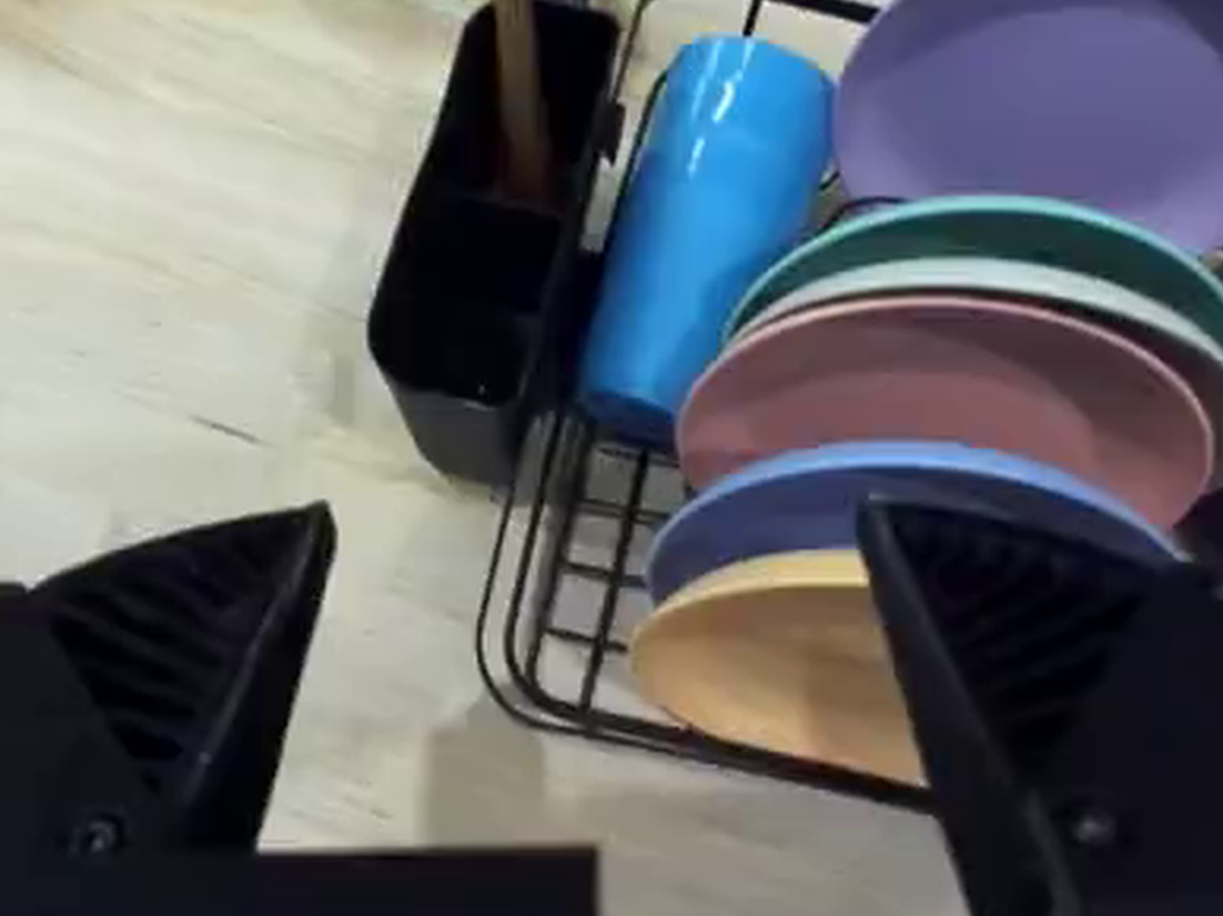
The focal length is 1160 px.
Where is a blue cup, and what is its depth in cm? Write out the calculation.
Pixel: (737, 140)
Edges: (621, 434), (775, 50)
Size in the image = √((775 − 621)² + (434 − 50)²) = 414 px
Physical size ≈ 15.9 cm
Depth = focal length × physical size ÷ size in the image = 1160 × 15.9 ÷ 414 = 44.6 cm
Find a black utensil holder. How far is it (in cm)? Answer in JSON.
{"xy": [485, 289], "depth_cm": 46.9}
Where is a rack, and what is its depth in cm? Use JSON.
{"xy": [598, 488], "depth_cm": 48.0}
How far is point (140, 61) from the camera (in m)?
0.54
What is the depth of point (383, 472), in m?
0.48
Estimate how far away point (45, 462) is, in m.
0.47
